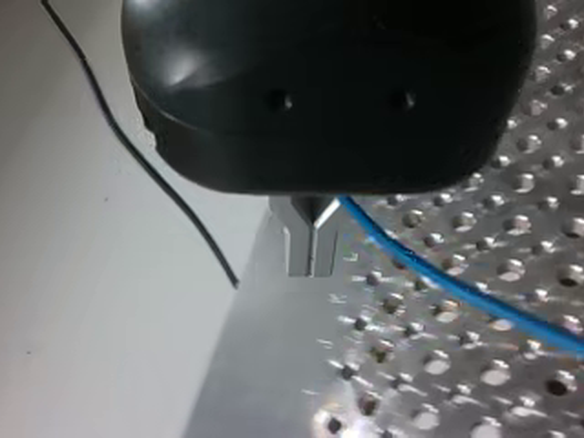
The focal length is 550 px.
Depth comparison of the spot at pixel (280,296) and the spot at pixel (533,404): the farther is the spot at pixel (280,296).
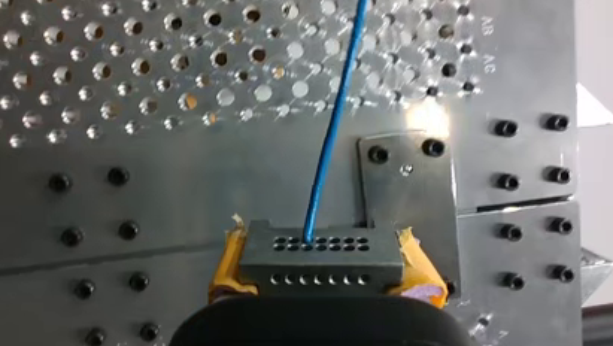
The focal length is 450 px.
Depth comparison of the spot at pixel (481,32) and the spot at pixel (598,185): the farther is the spot at pixel (598,185).
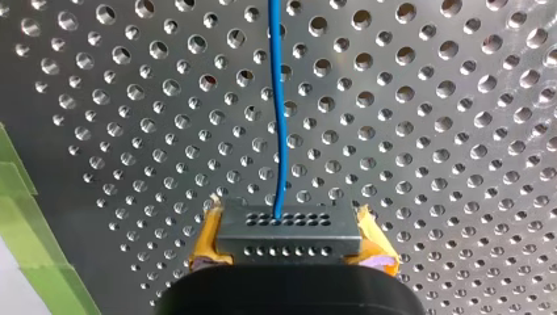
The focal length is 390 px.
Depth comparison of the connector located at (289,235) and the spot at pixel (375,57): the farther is the spot at pixel (375,57).
